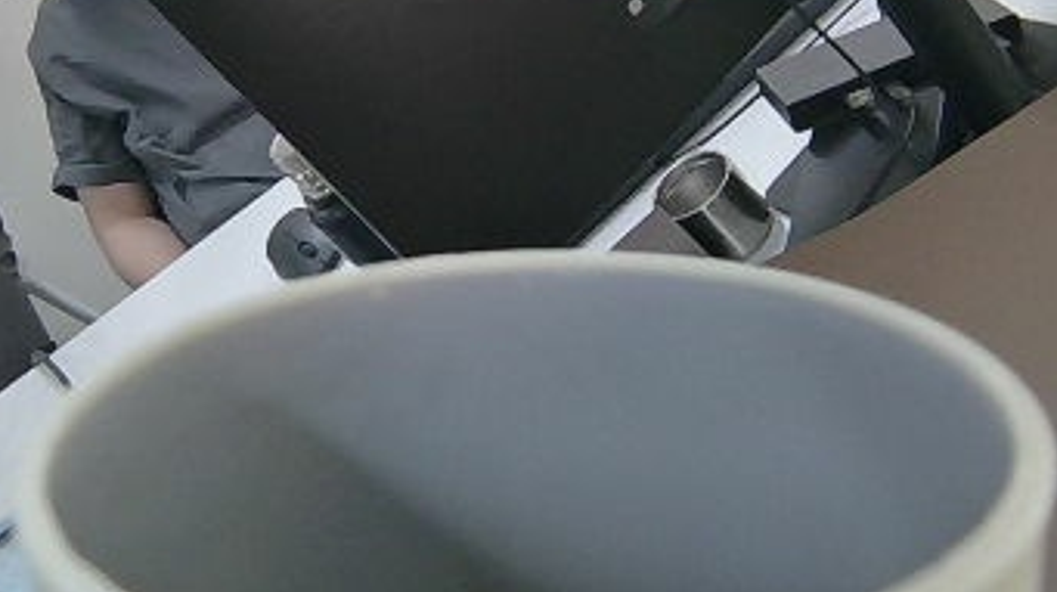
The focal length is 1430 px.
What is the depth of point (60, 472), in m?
0.118
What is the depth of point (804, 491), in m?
0.135
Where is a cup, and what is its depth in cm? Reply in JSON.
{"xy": [723, 494], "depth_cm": 14.1}
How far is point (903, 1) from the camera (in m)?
0.698
